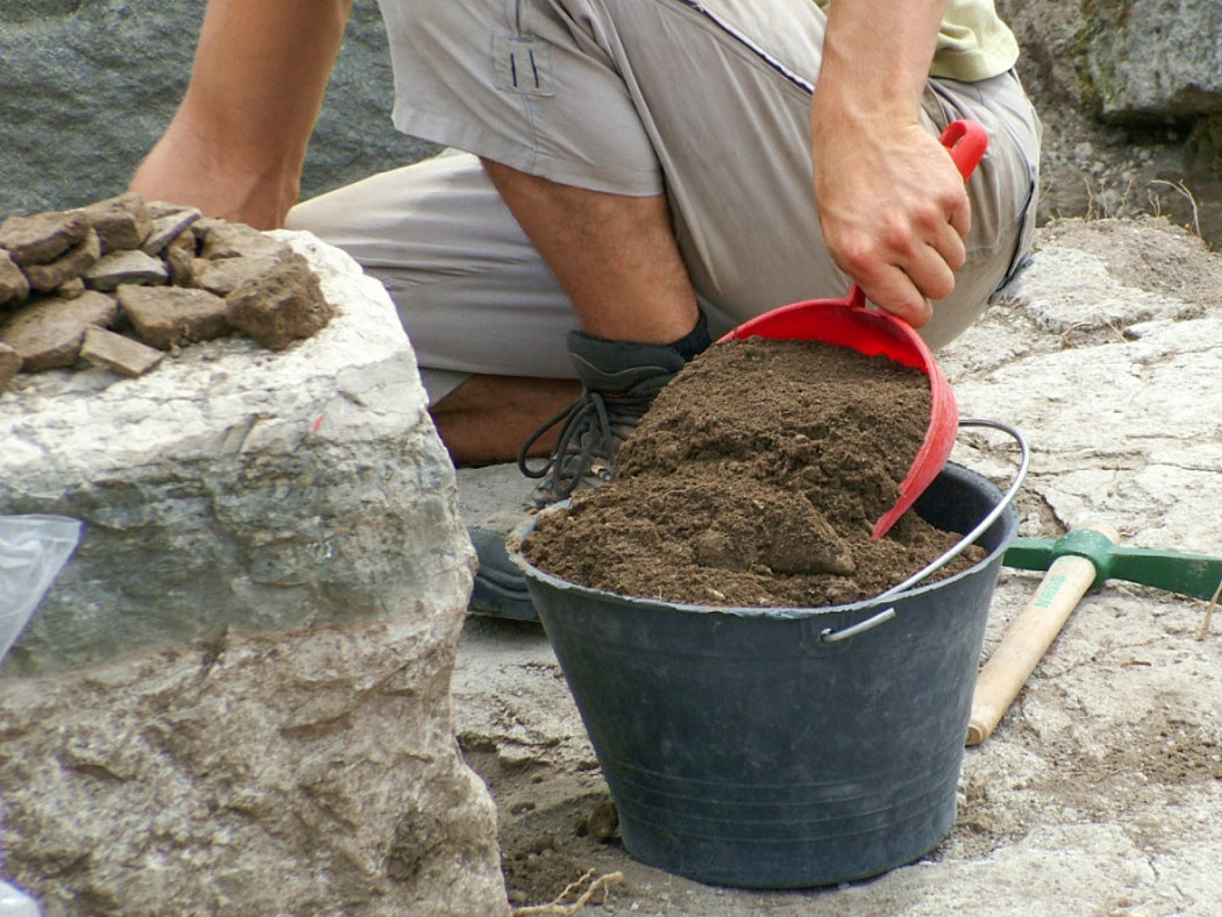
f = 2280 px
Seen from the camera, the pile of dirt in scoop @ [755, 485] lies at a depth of 53 in.
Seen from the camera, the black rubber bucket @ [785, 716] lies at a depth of 52 in.
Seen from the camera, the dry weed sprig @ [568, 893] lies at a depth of 54 in.
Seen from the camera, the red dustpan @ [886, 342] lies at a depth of 58 in.
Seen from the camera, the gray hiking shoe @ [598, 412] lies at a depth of 68 in.
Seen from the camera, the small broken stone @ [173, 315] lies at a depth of 47 in.
